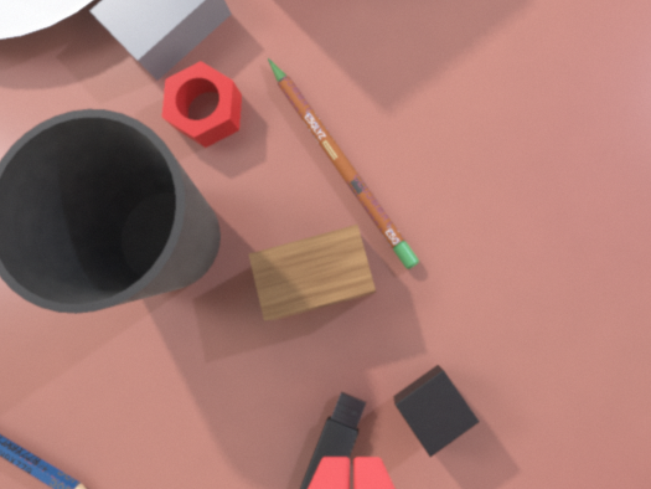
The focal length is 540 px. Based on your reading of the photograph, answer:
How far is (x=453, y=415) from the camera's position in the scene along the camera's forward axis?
0.711 ft

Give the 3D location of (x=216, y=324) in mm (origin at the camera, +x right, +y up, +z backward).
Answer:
(-50, -37, -256)

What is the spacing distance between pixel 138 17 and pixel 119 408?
18.0 cm

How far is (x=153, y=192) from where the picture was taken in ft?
0.854

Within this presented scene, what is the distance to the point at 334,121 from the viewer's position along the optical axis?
0.860ft

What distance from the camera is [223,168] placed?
0.869 ft

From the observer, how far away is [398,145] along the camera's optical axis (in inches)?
10.13

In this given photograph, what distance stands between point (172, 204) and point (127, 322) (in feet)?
0.193

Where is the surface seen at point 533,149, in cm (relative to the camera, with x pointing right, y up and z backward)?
(9.9, 4.5, -25.0)

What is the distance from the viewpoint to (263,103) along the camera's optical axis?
0.267m

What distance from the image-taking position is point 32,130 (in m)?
0.193

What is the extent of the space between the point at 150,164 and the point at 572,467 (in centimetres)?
22.0

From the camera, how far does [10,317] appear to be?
0.874 ft
